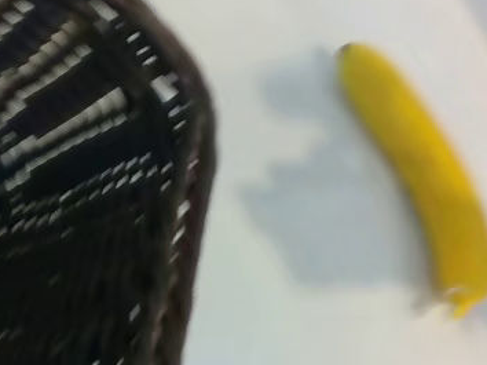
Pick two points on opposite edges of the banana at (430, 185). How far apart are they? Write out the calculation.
Actual size ≈ 17.2 cm
Edges: (365, 45), (482, 298)
Size in pixels = √((482 − 365)² + (298 − 45)²) = 279 px
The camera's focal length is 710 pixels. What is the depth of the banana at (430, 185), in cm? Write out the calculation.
Depth = focal length × actual size ÷ size in pixels = 710 × 17.2 ÷ 279 = 43.8 cm
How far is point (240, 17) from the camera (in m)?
0.423
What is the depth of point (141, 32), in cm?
22.3
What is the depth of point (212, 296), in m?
0.346
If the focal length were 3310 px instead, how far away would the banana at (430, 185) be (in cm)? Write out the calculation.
Depth = focal length × actual size ÷ size in pixels = 3310 × 17.2 ÷ 279 = 204.1 cm
